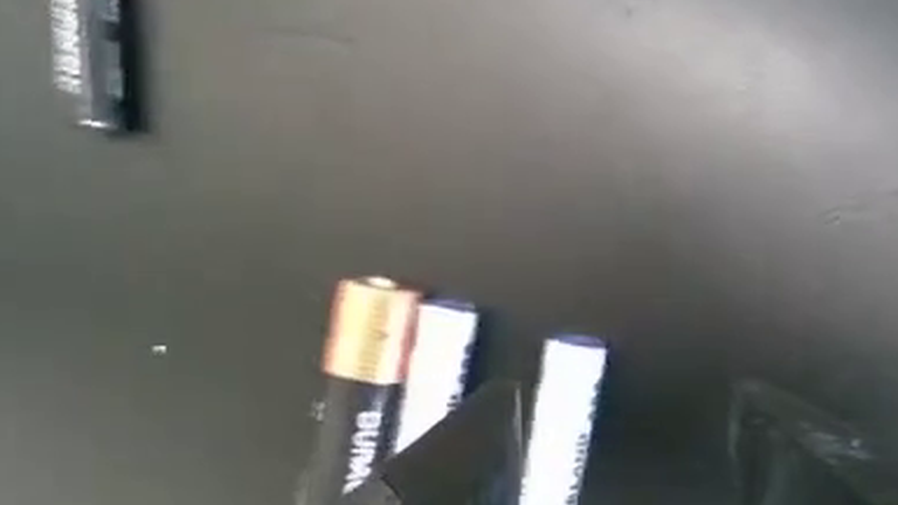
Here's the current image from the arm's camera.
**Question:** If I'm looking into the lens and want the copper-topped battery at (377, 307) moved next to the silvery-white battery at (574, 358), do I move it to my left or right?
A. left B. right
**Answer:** A

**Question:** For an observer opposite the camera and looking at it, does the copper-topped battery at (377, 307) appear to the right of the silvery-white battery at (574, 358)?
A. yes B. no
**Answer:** A

